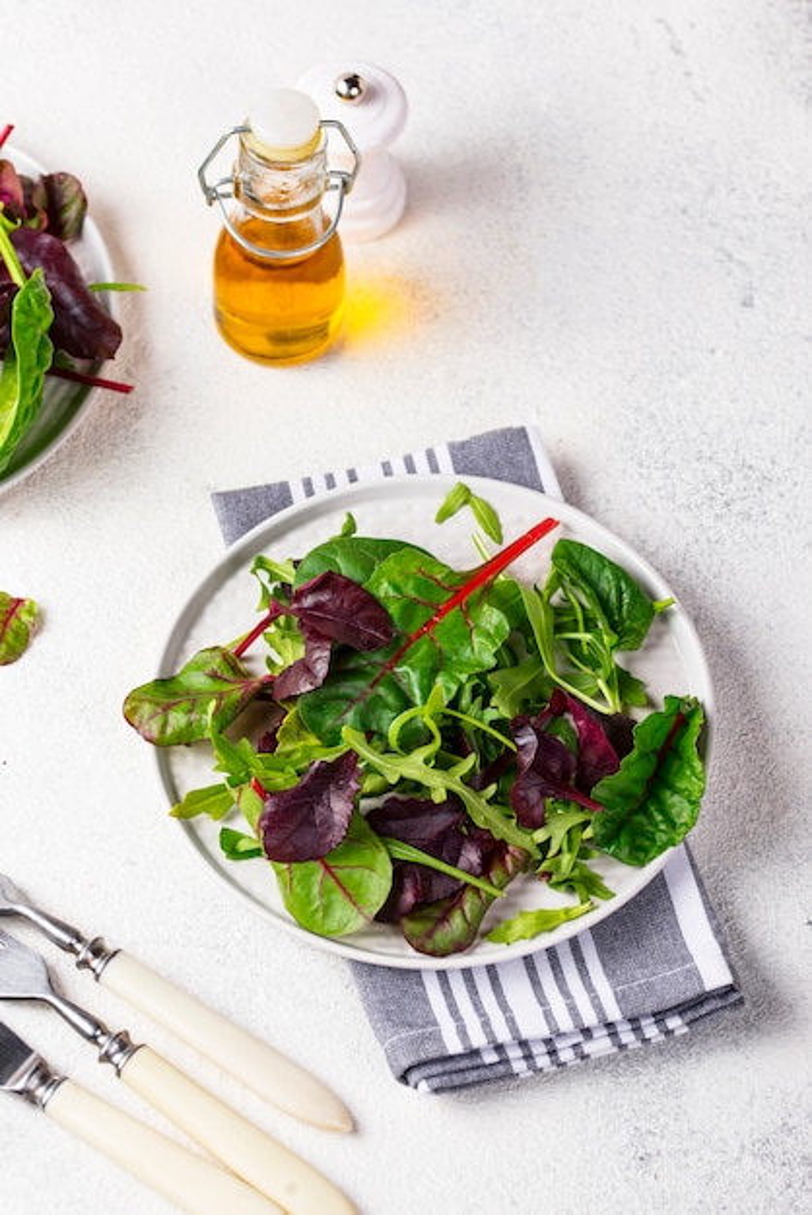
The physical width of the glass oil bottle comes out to 2.1 inches.
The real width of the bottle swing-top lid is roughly 1.3 inches.
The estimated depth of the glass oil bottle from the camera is 45.2 inches.
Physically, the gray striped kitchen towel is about 10.6 inches in length.
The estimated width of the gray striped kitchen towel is 5.9 inches.
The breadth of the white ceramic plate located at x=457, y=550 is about 9.1 inches.
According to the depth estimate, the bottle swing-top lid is 42.7 inches from the camera.
